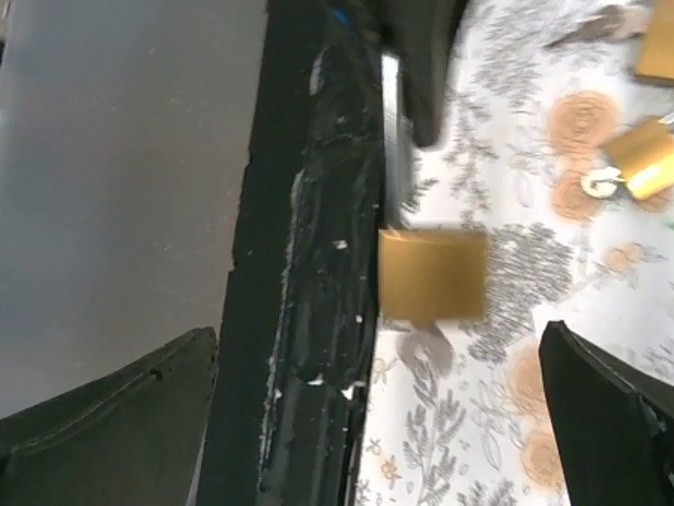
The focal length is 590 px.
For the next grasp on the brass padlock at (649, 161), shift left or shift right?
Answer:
right
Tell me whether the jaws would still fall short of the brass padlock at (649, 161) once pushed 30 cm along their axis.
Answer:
no
